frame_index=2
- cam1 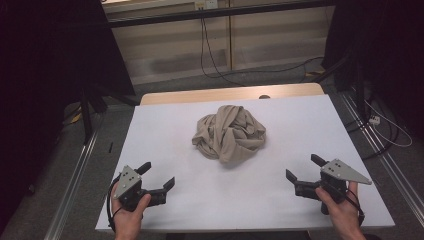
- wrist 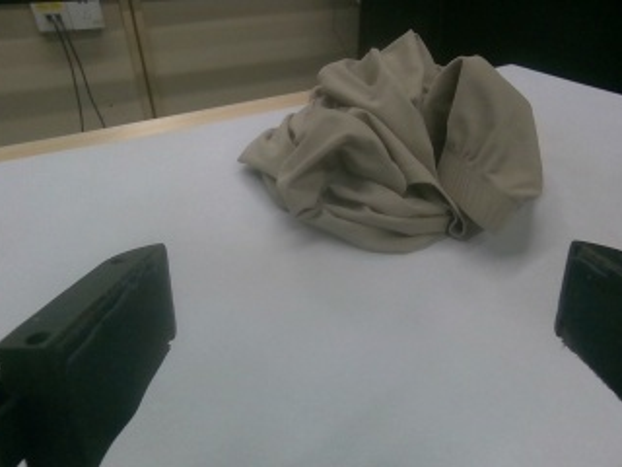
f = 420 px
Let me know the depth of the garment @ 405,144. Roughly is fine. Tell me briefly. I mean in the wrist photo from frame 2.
About 286 millimetres.
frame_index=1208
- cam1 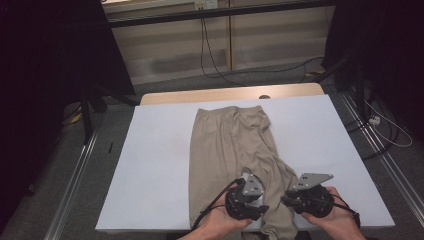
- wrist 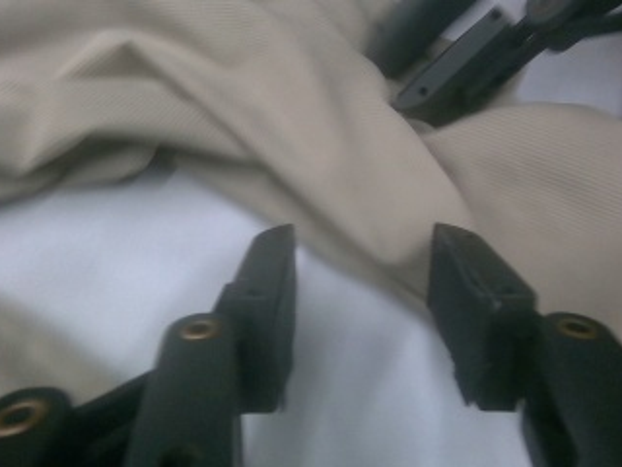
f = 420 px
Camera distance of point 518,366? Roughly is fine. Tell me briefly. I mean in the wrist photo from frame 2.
202 millimetres.
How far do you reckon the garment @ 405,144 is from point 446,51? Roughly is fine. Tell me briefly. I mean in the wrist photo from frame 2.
approx 1335 millimetres
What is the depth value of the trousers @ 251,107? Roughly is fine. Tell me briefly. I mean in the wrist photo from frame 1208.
It's about 113 millimetres away.
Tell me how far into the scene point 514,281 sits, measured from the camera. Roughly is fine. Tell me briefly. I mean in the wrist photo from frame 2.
About 253 millimetres.
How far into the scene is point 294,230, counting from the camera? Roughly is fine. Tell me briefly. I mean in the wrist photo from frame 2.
Close to 294 millimetres.
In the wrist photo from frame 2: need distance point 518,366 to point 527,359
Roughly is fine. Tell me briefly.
Around 9 millimetres, point to point.
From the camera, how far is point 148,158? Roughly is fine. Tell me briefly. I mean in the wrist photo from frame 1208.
The camera is 111 millimetres from point 148,158.
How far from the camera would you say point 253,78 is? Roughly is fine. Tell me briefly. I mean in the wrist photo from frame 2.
The camera is 1709 millimetres from point 253,78.
